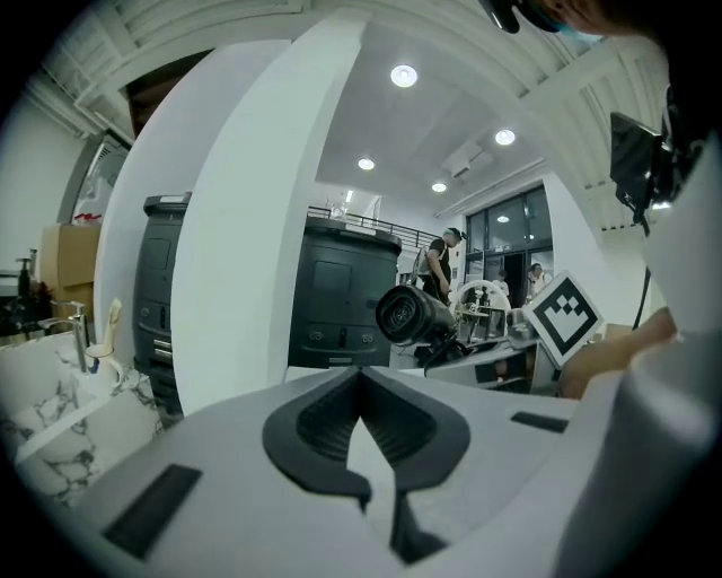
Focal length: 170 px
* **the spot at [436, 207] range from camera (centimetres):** 690.1
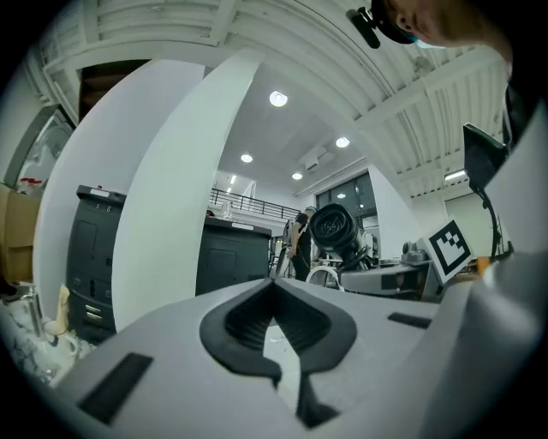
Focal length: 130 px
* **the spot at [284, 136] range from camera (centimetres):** 482.7
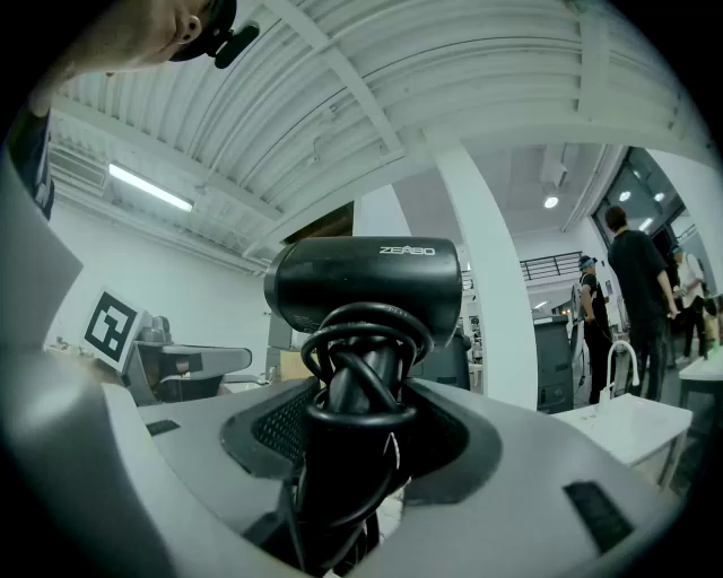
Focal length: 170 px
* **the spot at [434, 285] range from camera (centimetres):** 9.6
